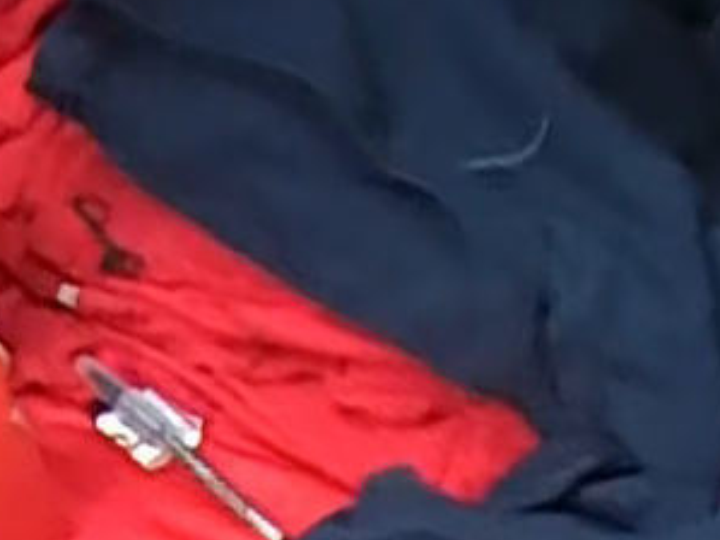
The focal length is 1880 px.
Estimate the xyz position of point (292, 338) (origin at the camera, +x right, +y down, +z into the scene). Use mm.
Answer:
(-23, 23, 644)

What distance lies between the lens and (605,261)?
0.554 m

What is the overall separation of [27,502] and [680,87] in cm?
27.0

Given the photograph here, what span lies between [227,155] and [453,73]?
3.88 inches

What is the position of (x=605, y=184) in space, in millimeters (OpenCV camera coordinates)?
(74, -26, 565)

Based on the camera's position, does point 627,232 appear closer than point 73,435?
Yes

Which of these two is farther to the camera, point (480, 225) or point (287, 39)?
point (287, 39)

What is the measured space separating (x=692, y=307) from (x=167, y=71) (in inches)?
9.23

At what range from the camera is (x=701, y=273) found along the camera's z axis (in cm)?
52.5

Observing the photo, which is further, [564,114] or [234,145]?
[234,145]

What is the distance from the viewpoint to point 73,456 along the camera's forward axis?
65.5cm

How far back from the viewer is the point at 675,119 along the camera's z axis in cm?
70.4

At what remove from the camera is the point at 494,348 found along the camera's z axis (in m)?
0.551

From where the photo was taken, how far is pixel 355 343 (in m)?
0.616

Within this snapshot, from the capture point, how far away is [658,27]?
629 millimetres

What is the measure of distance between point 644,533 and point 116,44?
281 mm

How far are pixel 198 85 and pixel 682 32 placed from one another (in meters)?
0.171

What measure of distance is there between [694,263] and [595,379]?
4.4cm

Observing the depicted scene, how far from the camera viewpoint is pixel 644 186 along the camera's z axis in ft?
1.817

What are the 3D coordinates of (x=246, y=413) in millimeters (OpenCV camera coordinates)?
(-40, 50, 663)

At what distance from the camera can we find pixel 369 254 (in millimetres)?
586
